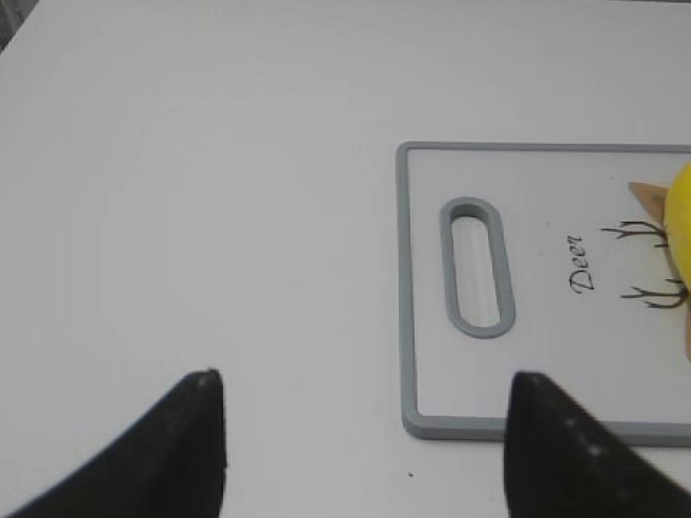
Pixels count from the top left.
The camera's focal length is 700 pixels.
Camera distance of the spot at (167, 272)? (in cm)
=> around 45.0 centimeters
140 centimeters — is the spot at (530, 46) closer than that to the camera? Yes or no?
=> yes
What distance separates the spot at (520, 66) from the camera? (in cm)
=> around 58.8 centimeters
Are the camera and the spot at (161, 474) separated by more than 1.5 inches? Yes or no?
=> yes
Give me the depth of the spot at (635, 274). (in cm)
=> around 43.8 centimeters
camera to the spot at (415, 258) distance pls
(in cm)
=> around 45.0 centimeters
